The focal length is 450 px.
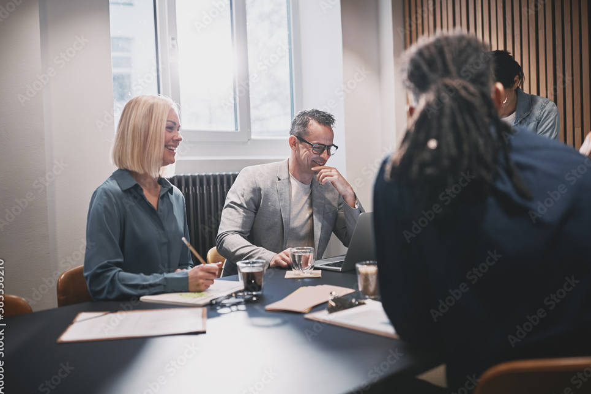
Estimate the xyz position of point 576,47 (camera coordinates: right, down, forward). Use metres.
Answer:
(1.95, -1.04, 3.11)

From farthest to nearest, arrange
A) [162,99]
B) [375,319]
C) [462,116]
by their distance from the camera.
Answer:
[162,99], [375,319], [462,116]

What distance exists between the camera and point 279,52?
14.3 feet

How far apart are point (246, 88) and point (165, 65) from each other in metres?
0.78

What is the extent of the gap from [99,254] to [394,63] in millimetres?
3394

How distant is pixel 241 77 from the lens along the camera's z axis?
13.3ft

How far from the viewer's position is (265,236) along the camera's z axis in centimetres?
247

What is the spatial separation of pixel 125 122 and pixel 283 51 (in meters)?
2.81

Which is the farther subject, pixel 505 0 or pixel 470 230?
pixel 505 0

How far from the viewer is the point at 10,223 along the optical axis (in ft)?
8.45

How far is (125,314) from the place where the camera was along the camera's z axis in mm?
1279

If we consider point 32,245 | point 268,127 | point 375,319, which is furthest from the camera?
point 268,127

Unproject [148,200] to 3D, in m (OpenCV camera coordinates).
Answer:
(-0.61, 0.02, 1.84)

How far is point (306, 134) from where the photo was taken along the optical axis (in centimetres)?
254

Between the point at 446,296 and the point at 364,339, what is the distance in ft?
0.82

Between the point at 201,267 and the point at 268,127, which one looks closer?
the point at 201,267

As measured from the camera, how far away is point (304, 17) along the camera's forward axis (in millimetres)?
4353

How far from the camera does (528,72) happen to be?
11.1ft

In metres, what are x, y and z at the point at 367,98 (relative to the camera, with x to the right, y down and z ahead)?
(0.68, -0.93, 4.23)

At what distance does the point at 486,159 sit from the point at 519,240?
16 centimetres

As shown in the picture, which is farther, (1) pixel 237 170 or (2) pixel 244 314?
(1) pixel 237 170

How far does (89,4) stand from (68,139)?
91cm

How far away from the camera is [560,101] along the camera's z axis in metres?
3.22
